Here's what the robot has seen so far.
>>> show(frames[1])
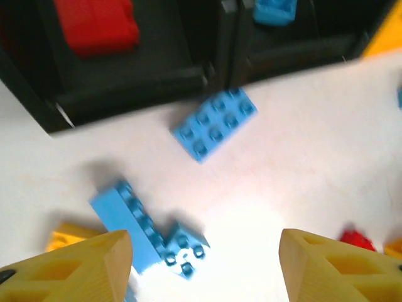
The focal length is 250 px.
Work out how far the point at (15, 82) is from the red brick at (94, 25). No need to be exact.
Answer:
approx 0.06 meters
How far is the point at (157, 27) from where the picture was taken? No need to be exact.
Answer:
Somewhere near 0.19 meters.
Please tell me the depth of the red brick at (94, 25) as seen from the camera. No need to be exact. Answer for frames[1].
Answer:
I'd say 0.15 meters.
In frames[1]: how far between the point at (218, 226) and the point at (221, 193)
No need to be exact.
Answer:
About 0.03 meters, straight-line.
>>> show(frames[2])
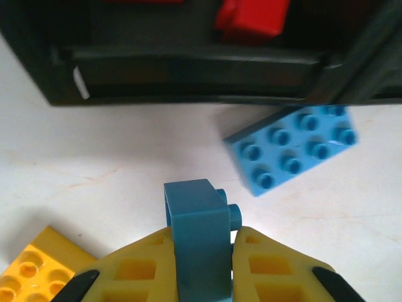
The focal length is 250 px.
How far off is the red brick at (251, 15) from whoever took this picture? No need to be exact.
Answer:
About 0.10 meters.
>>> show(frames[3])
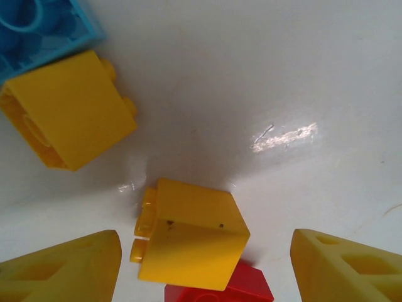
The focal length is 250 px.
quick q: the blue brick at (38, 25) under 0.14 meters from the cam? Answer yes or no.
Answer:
Yes.
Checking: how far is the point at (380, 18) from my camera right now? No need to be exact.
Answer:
Its depth is about 0.11 meters.
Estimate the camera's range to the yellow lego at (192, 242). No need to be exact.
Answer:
That's 0.10 meters.
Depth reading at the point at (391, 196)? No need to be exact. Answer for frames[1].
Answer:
0.26 meters from the camera.
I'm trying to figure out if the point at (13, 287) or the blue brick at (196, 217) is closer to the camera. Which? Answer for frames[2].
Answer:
It's the blue brick at (196, 217).
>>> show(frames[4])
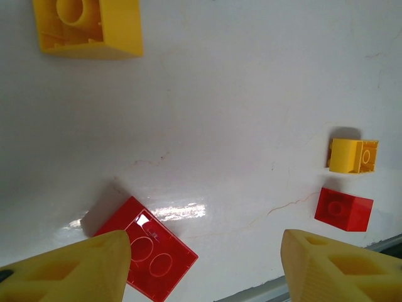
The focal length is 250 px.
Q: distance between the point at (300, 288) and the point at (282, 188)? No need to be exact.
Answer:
Just about 0.14 meters.
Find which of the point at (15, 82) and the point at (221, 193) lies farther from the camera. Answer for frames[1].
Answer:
Looks like the point at (221, 193).
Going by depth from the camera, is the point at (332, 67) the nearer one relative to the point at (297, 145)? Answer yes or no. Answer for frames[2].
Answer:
Yes.
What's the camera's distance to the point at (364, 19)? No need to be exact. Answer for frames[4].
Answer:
I'd say 0.24 meters.
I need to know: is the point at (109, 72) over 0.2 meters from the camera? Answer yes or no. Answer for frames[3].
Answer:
No.
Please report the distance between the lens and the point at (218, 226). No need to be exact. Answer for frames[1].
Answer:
About 0.22 meters from the camera.
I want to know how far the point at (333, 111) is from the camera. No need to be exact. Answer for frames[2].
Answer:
It's about 0.12 meters away.
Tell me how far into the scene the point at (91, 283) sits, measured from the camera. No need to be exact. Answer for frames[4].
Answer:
Maybe 0.07 meters.
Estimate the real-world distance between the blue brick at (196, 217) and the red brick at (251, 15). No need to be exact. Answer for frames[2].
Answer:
0.08 meters
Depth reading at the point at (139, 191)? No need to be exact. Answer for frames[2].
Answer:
Approximately 0.14 meters.
